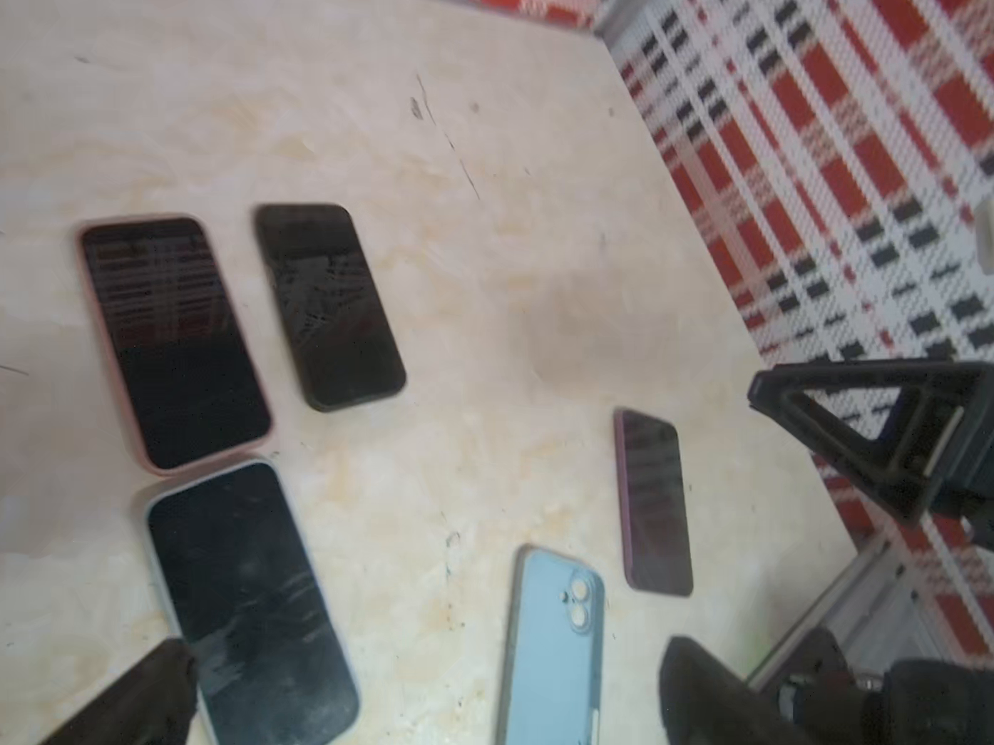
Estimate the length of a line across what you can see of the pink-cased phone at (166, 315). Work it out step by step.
Physical span ~ 15.5 cm
Endpoints: (137, 215), (211, 468)
Span in pixels = sqrt((211 - 137)**2 + (468 - 215)**2) = 264 px
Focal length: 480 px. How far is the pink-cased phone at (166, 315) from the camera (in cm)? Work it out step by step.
Distance = focal length * physical span / span in pixels = 480 * 15.5 / 264 = 28.2 cm
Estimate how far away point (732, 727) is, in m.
0.073
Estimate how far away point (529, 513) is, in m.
0.368
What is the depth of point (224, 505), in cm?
26.9
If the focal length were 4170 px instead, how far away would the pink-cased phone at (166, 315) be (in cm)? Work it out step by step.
Distance = focal length * physical span / span in pixels = 4170 * 15.5 / 264 = 244.8 cm
